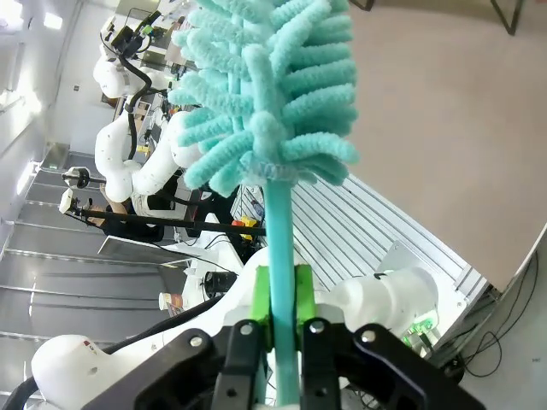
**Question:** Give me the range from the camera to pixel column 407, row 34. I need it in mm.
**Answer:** 553 millimetres.

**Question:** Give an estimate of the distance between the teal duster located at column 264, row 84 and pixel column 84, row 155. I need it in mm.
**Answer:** 6897 millimetres.

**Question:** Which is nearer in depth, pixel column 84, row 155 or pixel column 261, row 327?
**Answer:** Pixel column 261, row 327.

